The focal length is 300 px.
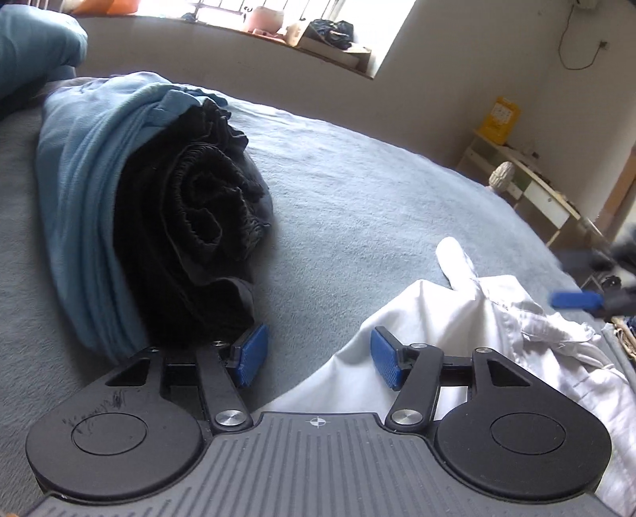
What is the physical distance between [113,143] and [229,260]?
0.308 ft

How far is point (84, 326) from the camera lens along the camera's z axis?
0.104 metres

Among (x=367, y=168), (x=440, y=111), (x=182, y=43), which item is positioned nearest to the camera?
(x=367, y=168)

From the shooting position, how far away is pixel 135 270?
0.383 ft

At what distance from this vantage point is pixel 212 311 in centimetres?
14.5

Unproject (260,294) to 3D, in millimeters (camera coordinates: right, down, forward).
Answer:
(-38, 21, 188)

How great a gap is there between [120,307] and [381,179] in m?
0.422

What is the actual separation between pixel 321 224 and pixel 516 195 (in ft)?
4.954

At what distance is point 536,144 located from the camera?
1.522m

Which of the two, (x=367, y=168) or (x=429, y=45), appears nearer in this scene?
(x=367, y=168)

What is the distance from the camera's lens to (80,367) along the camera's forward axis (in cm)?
10.3

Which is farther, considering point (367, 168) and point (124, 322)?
point (367, 168)

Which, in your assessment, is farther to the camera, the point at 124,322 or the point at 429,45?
the point at 429,45

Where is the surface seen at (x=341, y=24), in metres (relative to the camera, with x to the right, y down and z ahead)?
(0.123, -1.376, 1.310)

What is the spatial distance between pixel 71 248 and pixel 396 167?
1.824ft

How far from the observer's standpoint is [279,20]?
1.168 m

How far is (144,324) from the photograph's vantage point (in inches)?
4.76

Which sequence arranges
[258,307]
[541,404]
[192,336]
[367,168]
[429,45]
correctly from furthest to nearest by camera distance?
[429,45], [367,168], [258,307], [192,336], [541,404]

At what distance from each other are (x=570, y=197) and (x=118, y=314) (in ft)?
6.971

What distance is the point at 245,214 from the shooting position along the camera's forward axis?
0.580ft

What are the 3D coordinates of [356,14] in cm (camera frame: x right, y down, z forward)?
(21.7, -148.2, 130.4)

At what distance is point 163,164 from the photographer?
127 millimetres

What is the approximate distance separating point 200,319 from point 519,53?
2.145 metres
